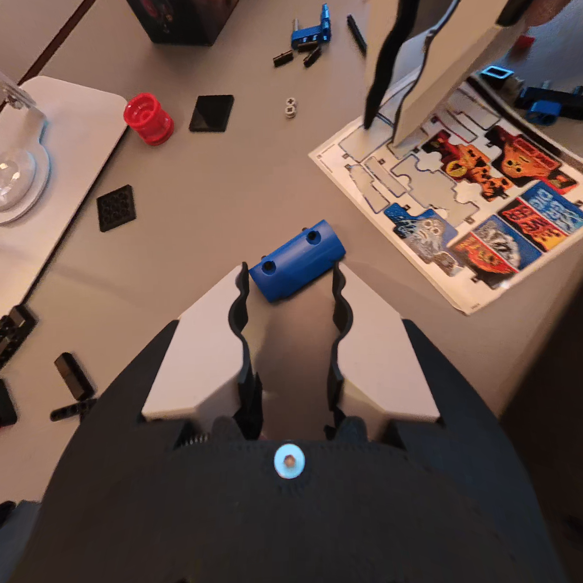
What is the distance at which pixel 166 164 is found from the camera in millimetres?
200

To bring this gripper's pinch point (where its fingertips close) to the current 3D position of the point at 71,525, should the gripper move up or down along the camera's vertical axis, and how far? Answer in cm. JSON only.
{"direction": "down", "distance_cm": 5.8}

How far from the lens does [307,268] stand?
146 millimetres

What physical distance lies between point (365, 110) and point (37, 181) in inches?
10.94

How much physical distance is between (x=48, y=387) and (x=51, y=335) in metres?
0.039

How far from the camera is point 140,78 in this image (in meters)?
0.228

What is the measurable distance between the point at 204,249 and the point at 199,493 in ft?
0.507

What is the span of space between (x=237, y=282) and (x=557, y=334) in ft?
0.513

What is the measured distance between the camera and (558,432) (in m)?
0.102

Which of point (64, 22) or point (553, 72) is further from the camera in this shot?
point (64, 22)

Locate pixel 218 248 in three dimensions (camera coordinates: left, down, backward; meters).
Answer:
(0.052, -0.030, -0.174)

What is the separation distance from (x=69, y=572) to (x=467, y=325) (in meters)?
0.161

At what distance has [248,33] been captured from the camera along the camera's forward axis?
0.211 meters

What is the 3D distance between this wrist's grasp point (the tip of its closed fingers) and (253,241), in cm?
3.7

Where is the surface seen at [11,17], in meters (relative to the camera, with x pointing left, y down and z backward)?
(0.345, -0.337, -0.301)

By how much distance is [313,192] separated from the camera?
0.167m

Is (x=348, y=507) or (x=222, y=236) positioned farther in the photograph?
(x=222, y=236)

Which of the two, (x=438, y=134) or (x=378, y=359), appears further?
(x=438, y=134)

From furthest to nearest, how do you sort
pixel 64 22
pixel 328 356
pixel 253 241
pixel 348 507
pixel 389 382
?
pixel 64 22
pixel 253 241
pixel 328 356
pixel 389 382
pixel 348 507

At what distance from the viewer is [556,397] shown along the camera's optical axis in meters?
0.107

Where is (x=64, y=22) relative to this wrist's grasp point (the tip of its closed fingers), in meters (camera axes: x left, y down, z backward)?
(0.254, -0.286, -0.122)

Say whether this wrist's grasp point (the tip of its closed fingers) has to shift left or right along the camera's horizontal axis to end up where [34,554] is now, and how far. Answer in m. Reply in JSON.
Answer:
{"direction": "left", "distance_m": 0.043}

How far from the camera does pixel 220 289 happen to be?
10.8cm

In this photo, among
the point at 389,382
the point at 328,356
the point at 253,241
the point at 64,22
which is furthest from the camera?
the point at 64,22

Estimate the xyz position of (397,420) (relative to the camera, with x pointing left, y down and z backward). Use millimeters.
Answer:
(-26, 32, -61)

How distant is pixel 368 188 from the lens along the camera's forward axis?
0.522ft

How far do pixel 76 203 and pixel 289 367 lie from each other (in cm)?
22.6
